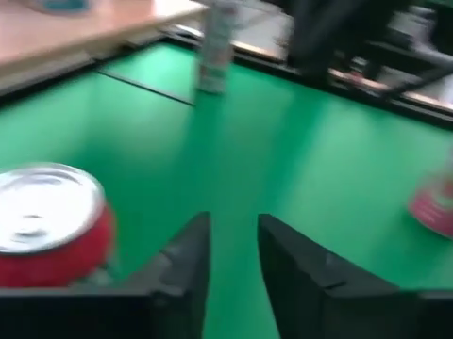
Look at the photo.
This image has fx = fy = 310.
1. Viewed in portrait after a clockwise quarter-turn, does the red can @ (35, 229) lie toward the bottom or top?
Options: bottom | top
top
2. If you ran a tape measure from the lens to each object, which of the red can @ (35, 229) or the slim can @ (215, 48) would give the smaller reading?
Options: the slim can | the red can
the red can
3. If you crop this photo from the bottom edge upward, is the red can @ (35, 229) the last of the two to be cut away, compared with the slim can @ (215, 48)?
Options: no | yes
no
4. If the arm drove the camera straight at either of the red can @ (35, 229) or the slim can @ (215, 48) at the same speed, which would leave less time to stop before impact?
Options: the red can | the slim can
the red can
5. Say someone nudges the red can @ (35, 229) straight toward the middle of the picture. Would it slide right or left?
Options: left | right
right
